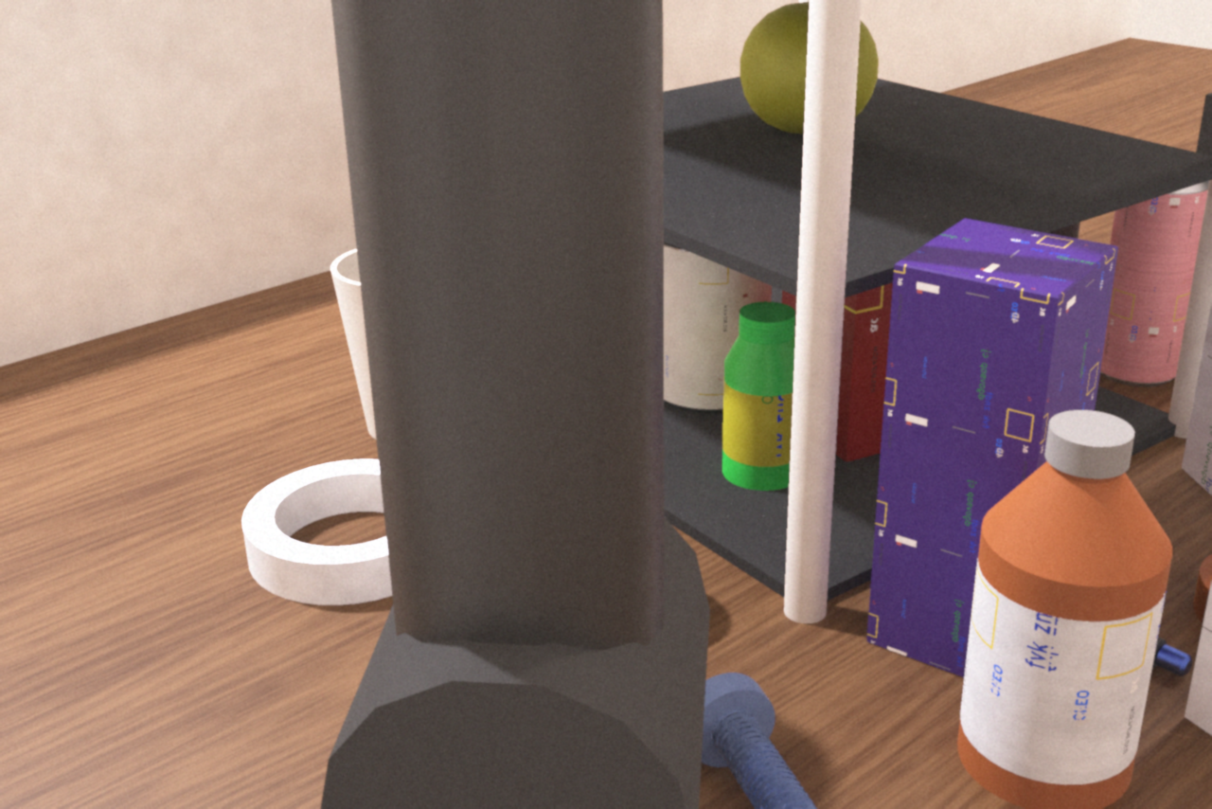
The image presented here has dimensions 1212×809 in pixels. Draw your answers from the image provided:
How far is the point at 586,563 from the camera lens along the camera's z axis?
0.347 metres

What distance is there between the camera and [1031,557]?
20.16 inches

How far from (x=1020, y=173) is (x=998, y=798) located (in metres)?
0.350

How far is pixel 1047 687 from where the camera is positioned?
525 mm

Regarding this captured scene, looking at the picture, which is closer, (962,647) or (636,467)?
(636,467)

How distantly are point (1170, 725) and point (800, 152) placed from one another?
14.57 inches

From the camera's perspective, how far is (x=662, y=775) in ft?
1.136

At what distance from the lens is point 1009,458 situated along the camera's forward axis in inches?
22.53

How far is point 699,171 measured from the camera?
76.9 centimetres

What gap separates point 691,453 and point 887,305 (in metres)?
0.141

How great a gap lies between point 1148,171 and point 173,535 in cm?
56.1

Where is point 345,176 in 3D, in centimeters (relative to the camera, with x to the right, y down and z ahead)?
(-20.6, -18.0, 110.5)

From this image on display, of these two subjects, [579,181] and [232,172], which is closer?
[579,181]

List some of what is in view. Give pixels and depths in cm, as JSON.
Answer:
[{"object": "can", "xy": [1151, 286], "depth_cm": 86.3}]

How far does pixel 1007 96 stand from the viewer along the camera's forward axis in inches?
62.79

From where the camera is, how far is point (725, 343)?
0.833 meters

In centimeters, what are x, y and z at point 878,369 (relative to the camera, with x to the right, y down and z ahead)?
(15.2, -1.9, 78.0)

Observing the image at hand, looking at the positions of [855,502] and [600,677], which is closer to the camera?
[600,677]
